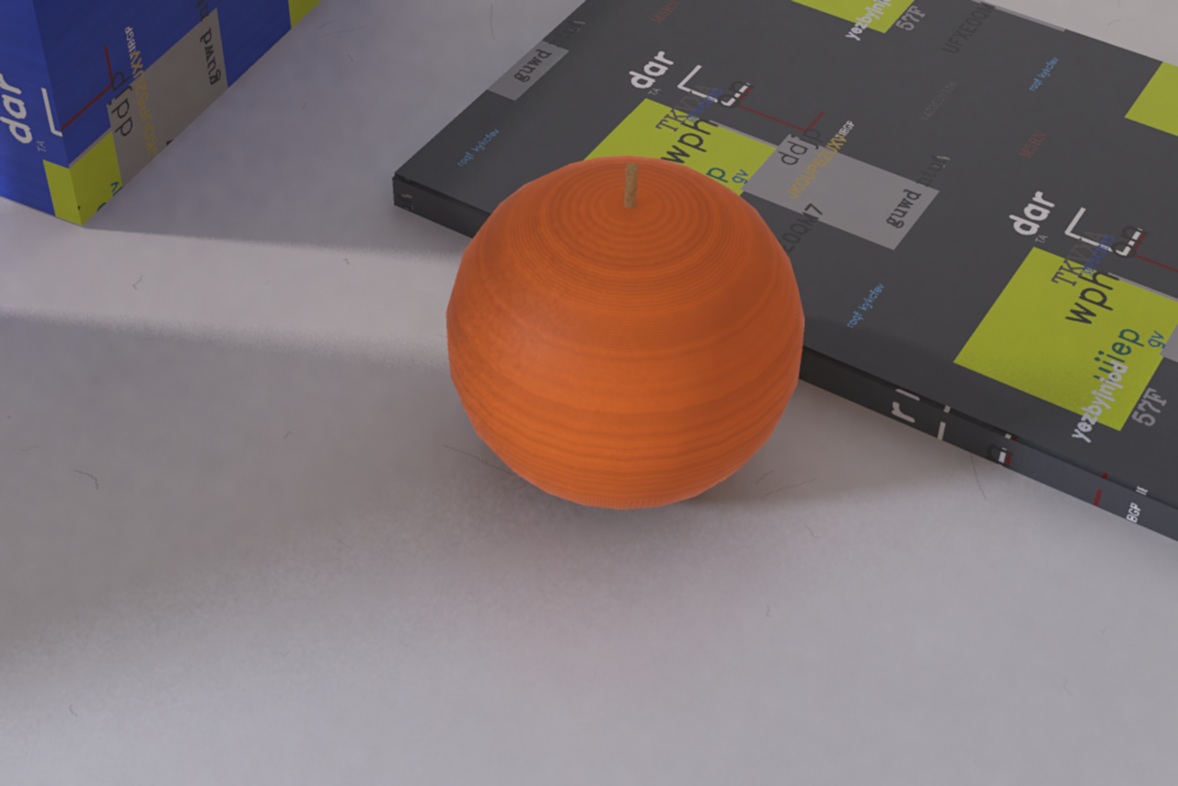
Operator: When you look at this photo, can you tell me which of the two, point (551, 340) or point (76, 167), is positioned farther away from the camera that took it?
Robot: point (76, 167)
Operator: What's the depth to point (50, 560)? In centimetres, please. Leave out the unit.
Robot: 42.7
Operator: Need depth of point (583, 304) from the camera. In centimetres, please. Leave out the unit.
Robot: 39.1
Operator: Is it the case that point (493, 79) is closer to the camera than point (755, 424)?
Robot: no
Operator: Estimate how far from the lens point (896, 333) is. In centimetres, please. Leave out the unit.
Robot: 46.9
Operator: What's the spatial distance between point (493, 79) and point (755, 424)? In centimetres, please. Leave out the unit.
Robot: 18.8
